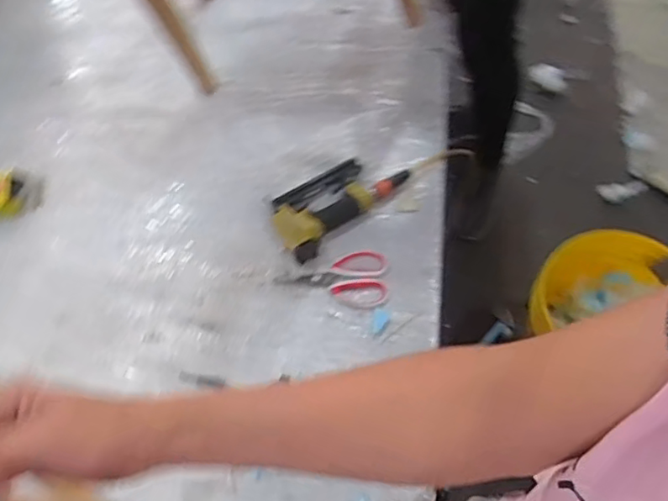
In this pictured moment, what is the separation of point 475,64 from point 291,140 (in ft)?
3.04

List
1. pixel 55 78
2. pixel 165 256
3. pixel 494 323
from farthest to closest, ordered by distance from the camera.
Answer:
pixel 494 323 → pixel 55 78 → pixel 165 256

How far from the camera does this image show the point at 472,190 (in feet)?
5.78

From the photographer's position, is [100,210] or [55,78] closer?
[100,210]

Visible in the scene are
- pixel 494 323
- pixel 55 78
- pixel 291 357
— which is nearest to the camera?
pixel 291 357

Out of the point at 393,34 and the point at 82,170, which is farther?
the point at 393,34

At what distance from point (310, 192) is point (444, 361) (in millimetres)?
691

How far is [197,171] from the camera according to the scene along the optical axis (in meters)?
1.06

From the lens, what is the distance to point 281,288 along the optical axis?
0.97 meters

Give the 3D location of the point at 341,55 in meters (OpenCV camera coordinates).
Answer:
(0.015, -0.404, 1.202)

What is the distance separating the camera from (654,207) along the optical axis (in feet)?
5.43

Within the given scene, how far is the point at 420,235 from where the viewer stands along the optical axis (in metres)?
0.99

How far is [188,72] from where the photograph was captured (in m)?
1.11

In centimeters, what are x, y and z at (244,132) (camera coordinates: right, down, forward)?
(-17.1, -22.5, 110.2)

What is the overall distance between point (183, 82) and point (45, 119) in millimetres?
286

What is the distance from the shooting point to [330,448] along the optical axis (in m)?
0.38

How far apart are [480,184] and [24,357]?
1309 millimetres

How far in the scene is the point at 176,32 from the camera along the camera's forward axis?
3.388 ft

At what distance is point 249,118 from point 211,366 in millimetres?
491

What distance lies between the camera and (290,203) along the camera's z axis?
1022mm

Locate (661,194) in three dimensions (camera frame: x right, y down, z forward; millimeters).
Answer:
(932, -159, 1685)

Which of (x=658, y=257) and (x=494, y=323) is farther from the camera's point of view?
(x=494, y=323)

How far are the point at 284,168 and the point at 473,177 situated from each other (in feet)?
2.80
